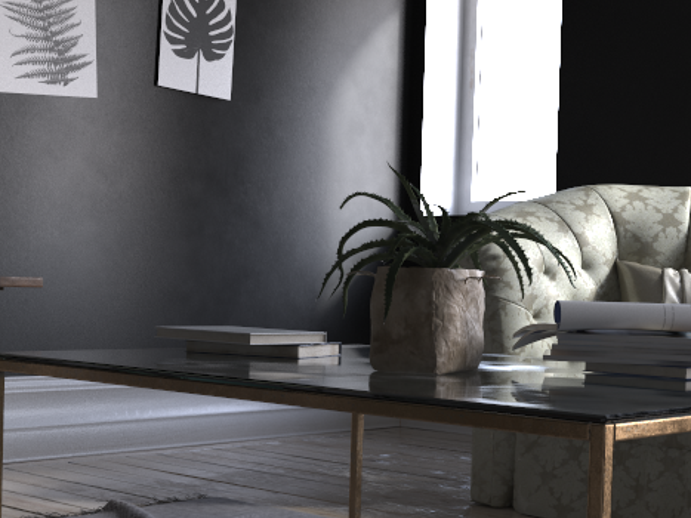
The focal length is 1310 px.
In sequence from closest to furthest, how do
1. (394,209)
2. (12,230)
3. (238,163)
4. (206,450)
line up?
(394,209)
(12,230)
(206,450)
(238,163)

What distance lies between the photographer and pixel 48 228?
522cm

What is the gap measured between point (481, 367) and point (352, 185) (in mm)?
3920

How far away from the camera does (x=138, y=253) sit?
553cm

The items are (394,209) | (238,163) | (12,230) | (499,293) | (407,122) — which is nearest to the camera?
(394,209)

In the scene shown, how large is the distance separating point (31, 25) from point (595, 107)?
2.50m

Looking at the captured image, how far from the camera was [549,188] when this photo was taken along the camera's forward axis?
21.5ft

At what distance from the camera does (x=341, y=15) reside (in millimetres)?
6402

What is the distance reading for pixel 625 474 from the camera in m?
3.91

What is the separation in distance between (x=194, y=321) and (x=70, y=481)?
1274 mm

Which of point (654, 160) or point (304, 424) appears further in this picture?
point (304, 424)

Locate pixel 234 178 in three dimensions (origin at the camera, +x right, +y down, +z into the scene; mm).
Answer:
(-491, -357, 5914)

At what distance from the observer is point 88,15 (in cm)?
535

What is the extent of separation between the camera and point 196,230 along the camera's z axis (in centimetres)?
576

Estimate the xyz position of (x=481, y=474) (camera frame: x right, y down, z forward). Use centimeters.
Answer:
(45, 71, 430)

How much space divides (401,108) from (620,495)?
3.24 meters

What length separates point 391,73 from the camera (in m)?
6.67

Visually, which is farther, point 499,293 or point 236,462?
point 236,462

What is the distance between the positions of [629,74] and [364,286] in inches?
65.4

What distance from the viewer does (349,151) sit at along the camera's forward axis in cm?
646

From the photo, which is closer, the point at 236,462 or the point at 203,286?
the point at 236,462

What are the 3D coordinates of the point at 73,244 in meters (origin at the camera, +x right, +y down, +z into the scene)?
(-1.08, -0.05, 5.30)

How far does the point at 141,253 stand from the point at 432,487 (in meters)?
1.68
